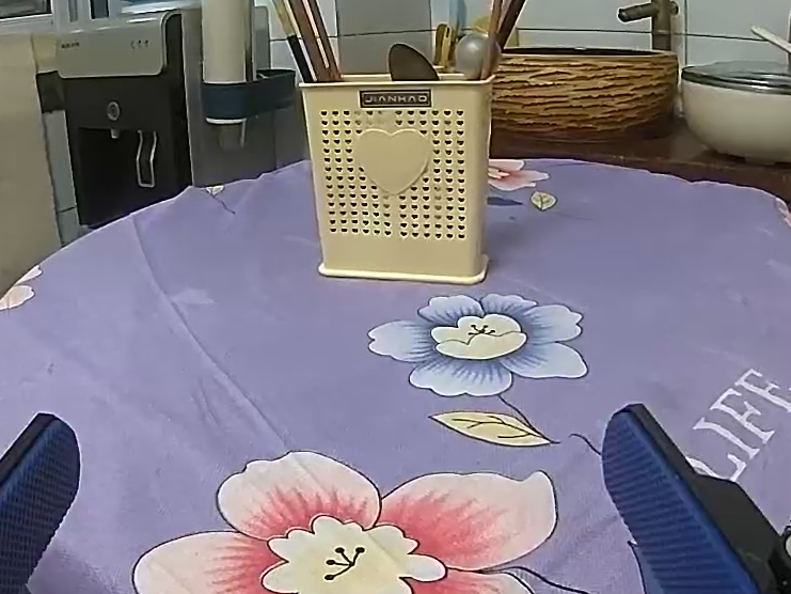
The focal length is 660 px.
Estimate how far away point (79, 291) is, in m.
0.520
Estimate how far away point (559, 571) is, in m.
0.210
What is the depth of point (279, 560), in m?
0.235
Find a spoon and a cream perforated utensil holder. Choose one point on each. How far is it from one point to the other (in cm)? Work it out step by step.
Spoon: pixel (406, 63), depth ≈ 50.2 cm
Cream perforated utensil holder: pixel (394, 150), depth ≈ 48.2 cm
Gap in the image plane ≈ 7.2 cm
Depth gap = 50.2 - 48.2 = 2.0 cm
Straight-line distance = √(gap in the image plane² + depth gap²) = √(7.2² + 2.0²) = 7.5 cm
